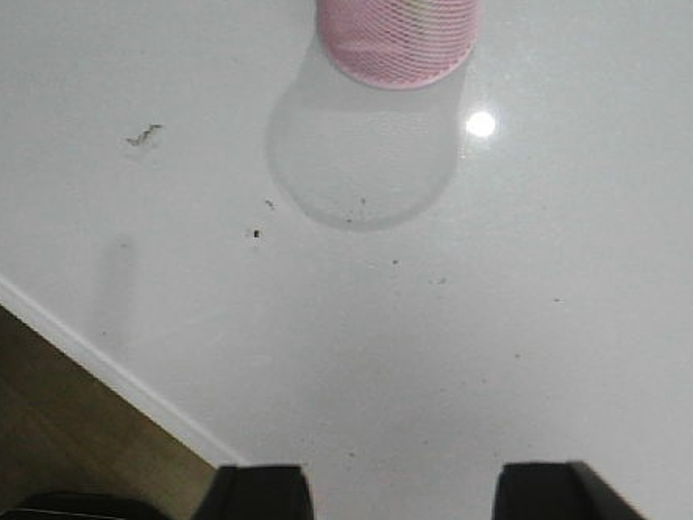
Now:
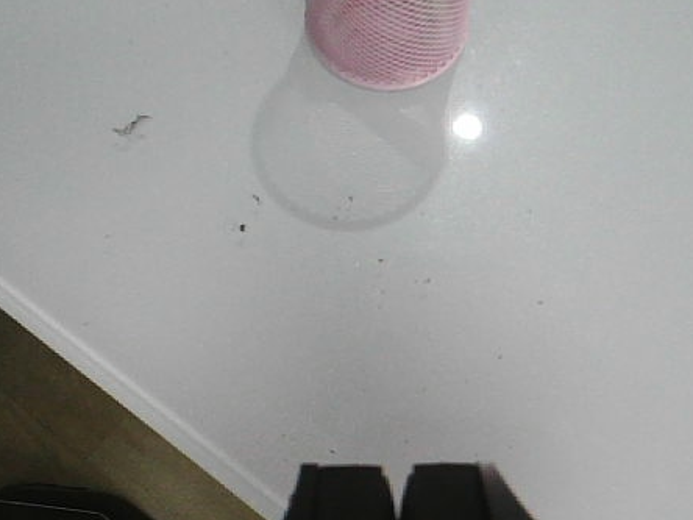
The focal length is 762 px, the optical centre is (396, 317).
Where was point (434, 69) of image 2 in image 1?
[445, 68]
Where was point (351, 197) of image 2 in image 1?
[365, 199]
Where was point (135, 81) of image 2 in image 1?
[146, 90]
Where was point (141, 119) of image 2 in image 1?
[153, 129]
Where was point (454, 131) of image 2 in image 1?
[467, 130]
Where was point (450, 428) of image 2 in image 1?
[469, 428]
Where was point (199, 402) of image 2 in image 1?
[217, 407]
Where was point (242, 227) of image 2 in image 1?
[256, 232]
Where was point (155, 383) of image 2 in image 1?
[173, 390]
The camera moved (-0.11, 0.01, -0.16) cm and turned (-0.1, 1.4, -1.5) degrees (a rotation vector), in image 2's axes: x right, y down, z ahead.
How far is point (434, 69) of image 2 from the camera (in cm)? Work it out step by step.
Same point in image 1: (445, 68)
Lens distortion: small
Corrected for the turn = (445, 68) rotated by (0.1, -1.4, 1.5) degrees = (433, 68)
Shift in x = 433 - 434 = -1 px, too small to triangulate
Depth: about 37.3 cm
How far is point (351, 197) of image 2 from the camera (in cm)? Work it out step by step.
Same point in image 1: (365, 199)
Lens distortion: small
Corrected for the turn = (365, 199) rotated by (0.1, -1.4, 1.5) degrees = (349, 196)
Shift in x = 349 - 351 = -2 px, too small to triangulate
Depth: about 35.6 cm
